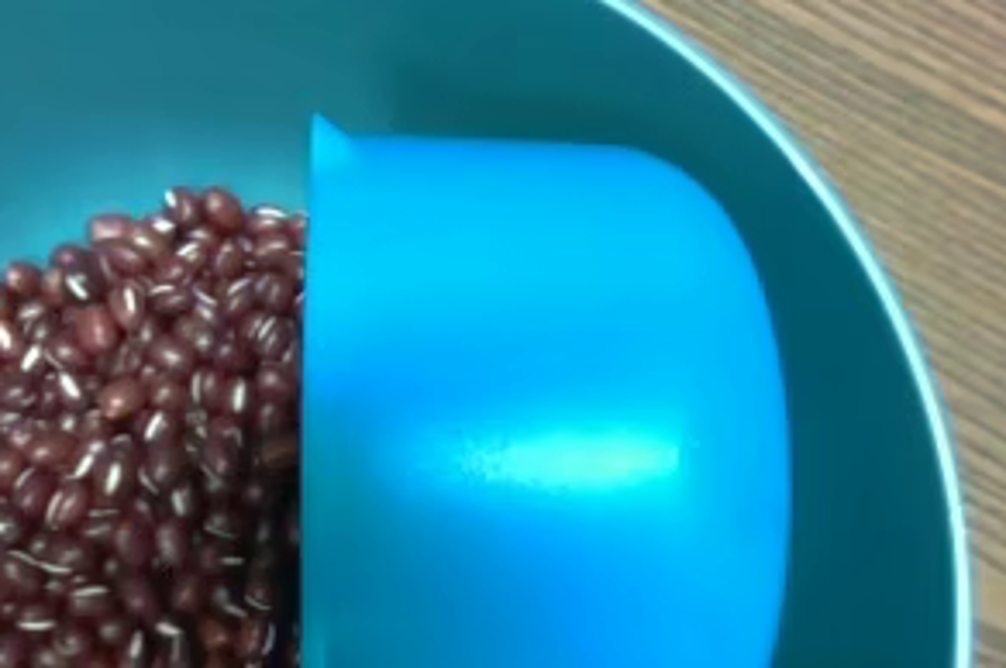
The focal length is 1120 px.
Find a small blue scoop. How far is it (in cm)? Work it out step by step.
Position in the image: (546, 408)
Endpoints: (304, 476), (787, 476)
Size in the image = 787 − 304 = 483 px
Physical size ≈ 4.6 cm
Distance = focal length × physical size ÷ size in the image = 1120 × 4.6 ÷ 483 = 10.7 cm
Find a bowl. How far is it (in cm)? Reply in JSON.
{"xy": [87, 63], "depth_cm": 15.5}
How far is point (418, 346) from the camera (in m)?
0.101
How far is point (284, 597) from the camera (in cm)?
16.6
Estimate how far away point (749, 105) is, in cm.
13.6
